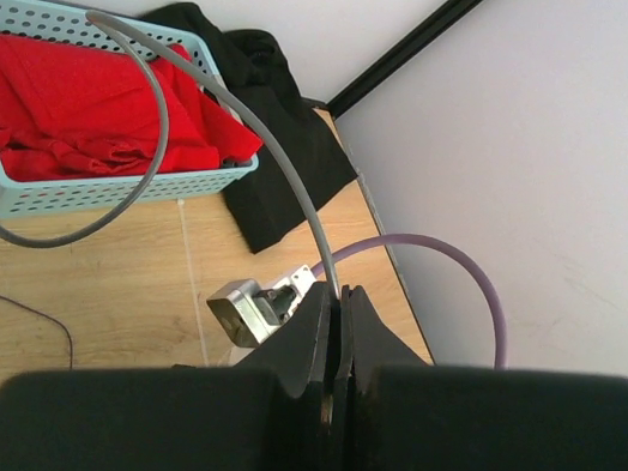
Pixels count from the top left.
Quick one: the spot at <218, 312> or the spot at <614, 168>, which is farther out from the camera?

spot at <614, 168>

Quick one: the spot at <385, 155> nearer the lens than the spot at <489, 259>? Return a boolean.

False

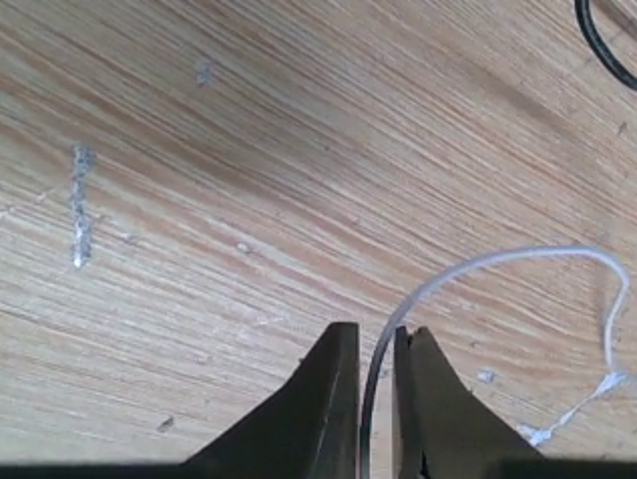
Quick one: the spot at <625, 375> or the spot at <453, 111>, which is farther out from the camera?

spot at <625, 375>

